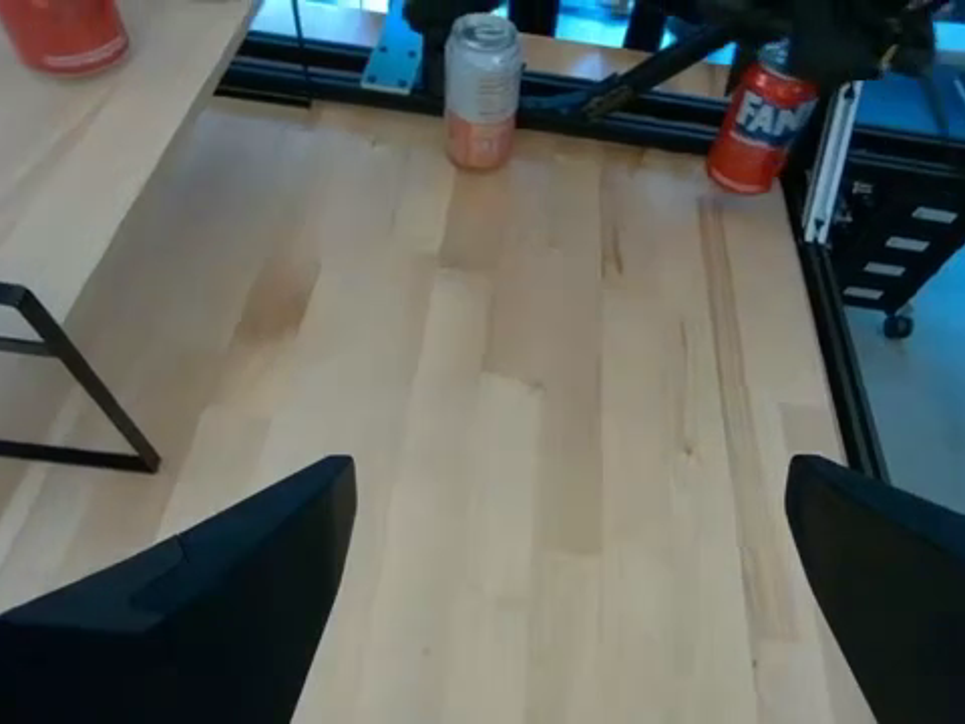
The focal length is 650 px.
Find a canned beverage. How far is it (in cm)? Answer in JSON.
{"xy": [483, 47], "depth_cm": 53.2}
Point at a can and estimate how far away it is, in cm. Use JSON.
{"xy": [773, 101], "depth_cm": 53.7}
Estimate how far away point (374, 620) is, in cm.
38.8
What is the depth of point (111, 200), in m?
0.355
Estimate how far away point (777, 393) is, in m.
0.515
